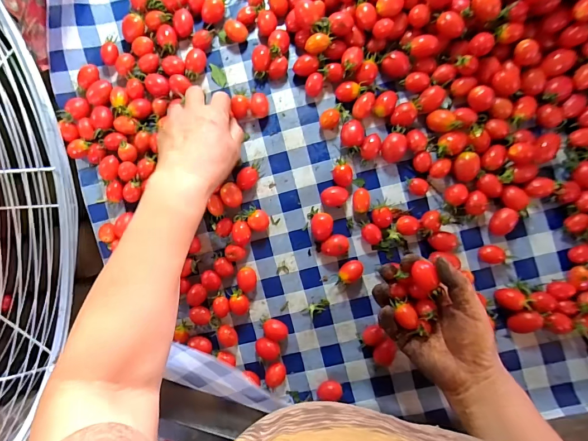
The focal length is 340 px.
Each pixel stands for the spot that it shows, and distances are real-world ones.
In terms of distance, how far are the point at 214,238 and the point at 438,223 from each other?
0.27 meters

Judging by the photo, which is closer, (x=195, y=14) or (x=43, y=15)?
(x=43, y=15)

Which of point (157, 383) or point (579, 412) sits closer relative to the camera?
point (157, 383)

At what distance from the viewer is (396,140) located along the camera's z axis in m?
0.41

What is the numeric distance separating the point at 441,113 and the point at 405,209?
4.58 inches

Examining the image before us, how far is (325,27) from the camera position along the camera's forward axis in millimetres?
397

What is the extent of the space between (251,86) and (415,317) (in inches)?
12.72

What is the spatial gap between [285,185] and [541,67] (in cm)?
32.2

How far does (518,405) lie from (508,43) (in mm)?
372

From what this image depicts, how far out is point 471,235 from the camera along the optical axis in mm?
445

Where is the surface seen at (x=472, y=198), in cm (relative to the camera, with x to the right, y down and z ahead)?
(20.2, -2.5, 41.6)

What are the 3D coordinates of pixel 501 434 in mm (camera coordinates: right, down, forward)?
(176, 184, 314)

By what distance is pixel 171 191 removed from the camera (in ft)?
0.98

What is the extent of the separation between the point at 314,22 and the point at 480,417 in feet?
1.41

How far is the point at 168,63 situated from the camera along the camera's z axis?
1.330 feet

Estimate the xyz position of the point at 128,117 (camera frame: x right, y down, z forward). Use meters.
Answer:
(-0.206, -0.128, 0.403)

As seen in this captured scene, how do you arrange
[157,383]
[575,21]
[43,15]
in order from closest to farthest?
[157,383] → [43,15] → [575,21]

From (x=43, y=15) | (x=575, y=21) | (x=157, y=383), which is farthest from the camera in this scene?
(x=575, y=21)

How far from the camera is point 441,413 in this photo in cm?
40.5

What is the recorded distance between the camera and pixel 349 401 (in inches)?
16.53

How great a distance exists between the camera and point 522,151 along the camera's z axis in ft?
1.31

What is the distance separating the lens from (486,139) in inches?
16.00

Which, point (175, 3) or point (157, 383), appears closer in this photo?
point (157, 383)
